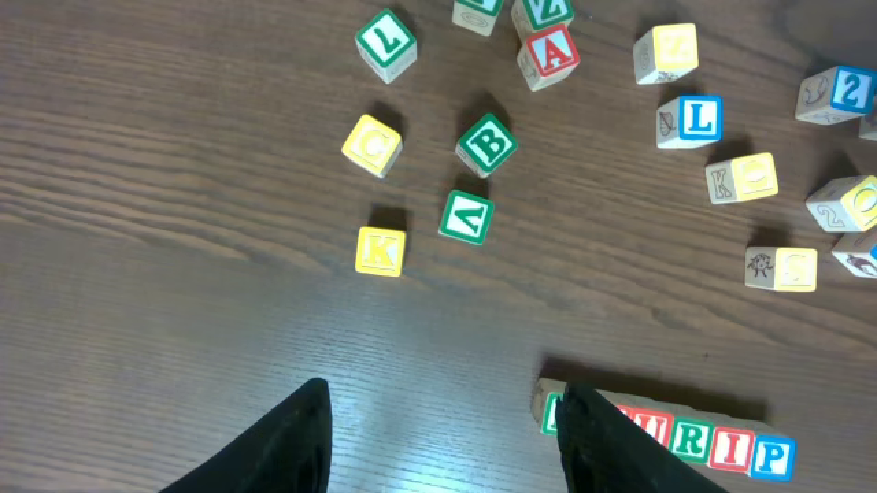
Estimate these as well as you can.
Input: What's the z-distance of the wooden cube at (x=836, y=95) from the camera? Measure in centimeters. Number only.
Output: 30.4
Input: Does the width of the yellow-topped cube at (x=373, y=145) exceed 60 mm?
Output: No.
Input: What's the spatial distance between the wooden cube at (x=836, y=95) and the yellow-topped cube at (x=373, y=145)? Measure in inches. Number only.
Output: 12.6
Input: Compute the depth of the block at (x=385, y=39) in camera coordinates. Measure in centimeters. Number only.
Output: 29.1
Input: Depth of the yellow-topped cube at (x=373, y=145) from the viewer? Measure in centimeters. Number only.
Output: 29.3
